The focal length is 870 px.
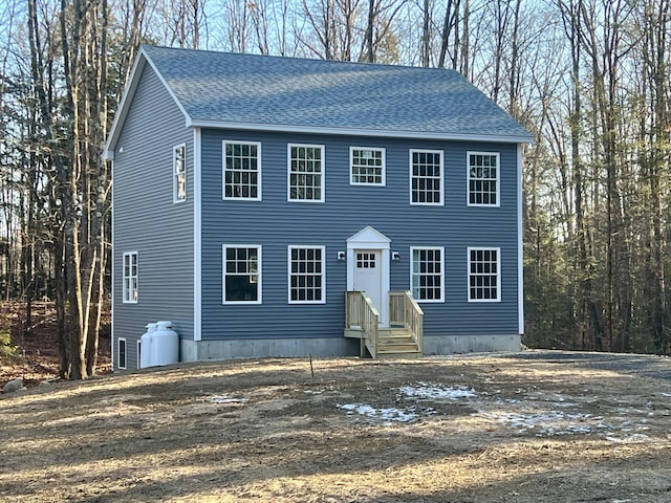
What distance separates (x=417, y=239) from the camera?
22344 mm

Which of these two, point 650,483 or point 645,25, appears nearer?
point 650,483

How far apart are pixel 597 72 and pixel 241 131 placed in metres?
18.9

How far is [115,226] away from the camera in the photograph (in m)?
25.6

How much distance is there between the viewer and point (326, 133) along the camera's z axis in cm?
2133

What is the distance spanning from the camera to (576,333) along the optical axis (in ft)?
110

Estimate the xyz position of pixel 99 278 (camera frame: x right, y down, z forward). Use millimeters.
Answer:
(-7750, 876, 28609)

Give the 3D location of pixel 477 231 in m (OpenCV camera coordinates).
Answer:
(3.72, -0.54, 22.86)

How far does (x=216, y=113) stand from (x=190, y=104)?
734 mm

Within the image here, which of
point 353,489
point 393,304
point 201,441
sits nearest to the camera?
point 353,489

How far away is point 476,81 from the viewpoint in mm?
40562

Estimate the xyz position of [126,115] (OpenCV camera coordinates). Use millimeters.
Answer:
(-5987, -3887, 24984)

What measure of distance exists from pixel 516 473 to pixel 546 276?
86.8 feet

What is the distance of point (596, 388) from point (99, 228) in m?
15.6

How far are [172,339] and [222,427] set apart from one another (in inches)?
387

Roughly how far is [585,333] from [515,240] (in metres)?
11.8

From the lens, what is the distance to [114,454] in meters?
9.84

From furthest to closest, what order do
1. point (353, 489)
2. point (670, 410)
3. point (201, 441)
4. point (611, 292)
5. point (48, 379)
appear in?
point (611, 292), point (48, 379), point (670, 410), point (201, 441), point (353, 489)

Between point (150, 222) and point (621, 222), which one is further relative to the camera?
point (621, 222)

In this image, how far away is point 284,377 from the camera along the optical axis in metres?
15.7

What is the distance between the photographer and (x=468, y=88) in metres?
25.8

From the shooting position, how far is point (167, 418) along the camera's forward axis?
12.1m

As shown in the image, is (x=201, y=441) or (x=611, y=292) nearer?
(x=201, y=441)
